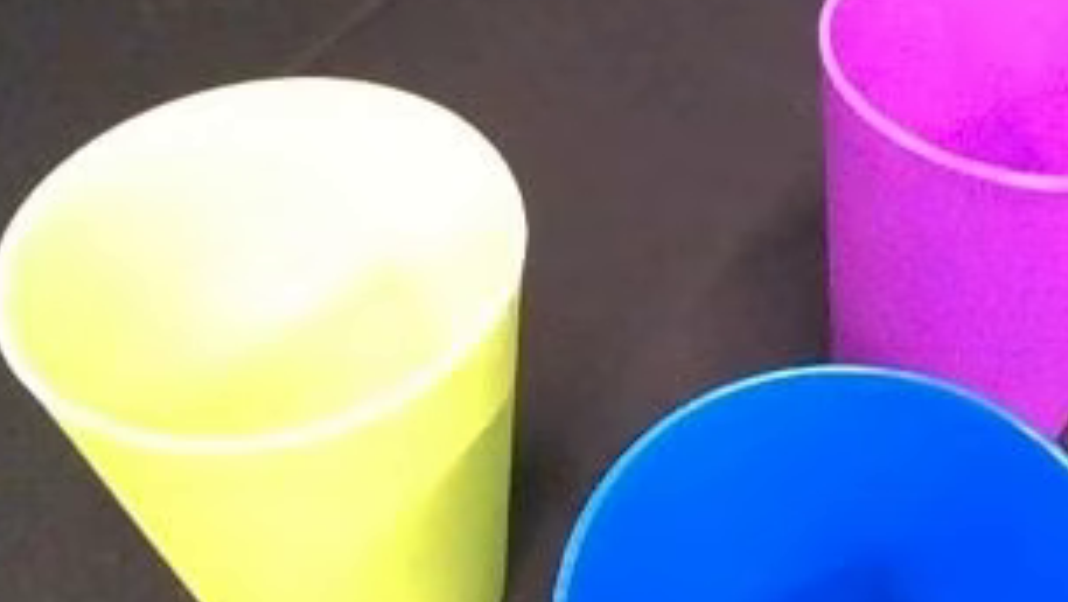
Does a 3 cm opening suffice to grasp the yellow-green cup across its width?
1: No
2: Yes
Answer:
1
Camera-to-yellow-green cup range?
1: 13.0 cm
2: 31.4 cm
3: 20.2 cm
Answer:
3
